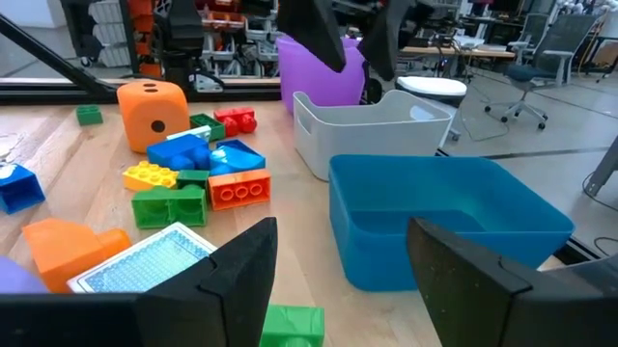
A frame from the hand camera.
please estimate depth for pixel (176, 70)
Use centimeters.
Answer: approx. 59.0 centimetres
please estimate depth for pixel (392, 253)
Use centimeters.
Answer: approx. 22.8 centimetres
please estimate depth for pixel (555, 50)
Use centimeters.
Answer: approx. 314.1 centimetres
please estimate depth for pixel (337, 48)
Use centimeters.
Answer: approx. 23.3 centimetres
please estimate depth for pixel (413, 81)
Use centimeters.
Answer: approx. 202.0 centimetres
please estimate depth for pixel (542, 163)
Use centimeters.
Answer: approx. 252.5 centimetres
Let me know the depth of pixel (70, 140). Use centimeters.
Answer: approx. 44.1 centimetres
